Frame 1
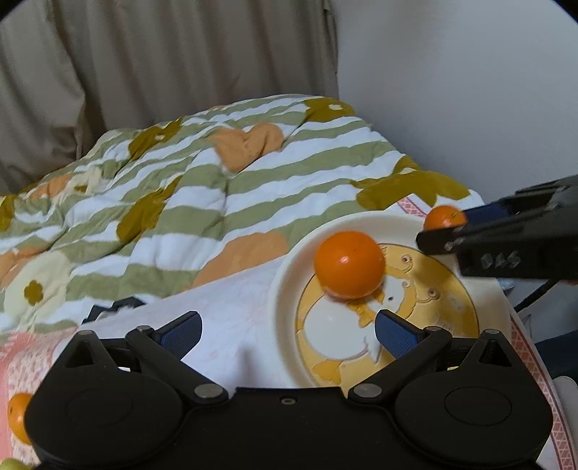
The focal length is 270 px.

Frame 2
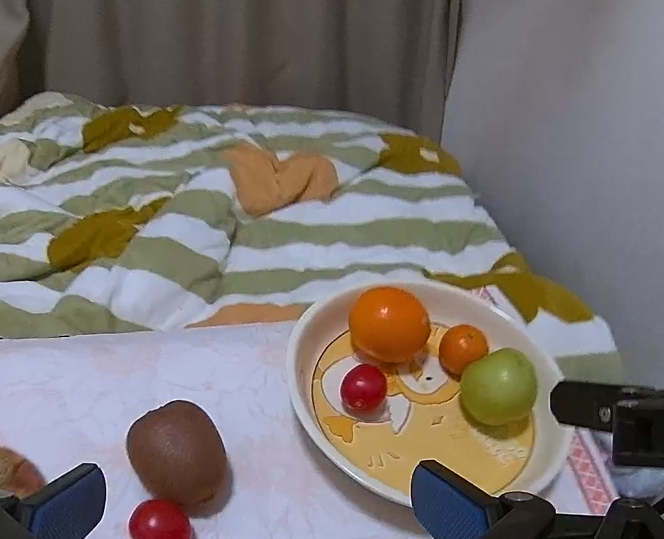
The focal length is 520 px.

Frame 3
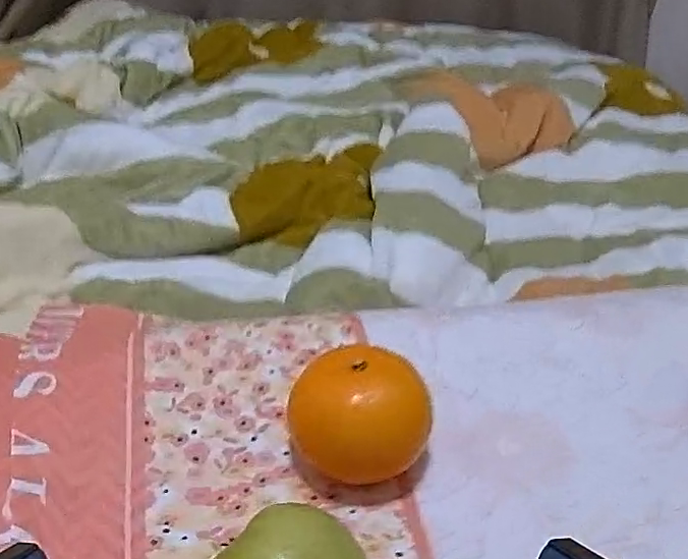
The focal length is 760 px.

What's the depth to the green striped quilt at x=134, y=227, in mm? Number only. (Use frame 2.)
737
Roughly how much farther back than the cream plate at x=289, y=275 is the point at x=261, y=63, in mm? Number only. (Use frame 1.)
808
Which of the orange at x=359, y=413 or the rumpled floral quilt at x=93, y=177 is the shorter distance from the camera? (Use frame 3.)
orange
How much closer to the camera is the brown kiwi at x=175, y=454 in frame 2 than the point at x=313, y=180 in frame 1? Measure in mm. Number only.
371
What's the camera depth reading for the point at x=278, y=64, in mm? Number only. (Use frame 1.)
1058
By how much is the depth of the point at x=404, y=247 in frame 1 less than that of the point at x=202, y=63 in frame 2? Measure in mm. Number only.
1071
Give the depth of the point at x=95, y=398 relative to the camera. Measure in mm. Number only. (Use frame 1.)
48
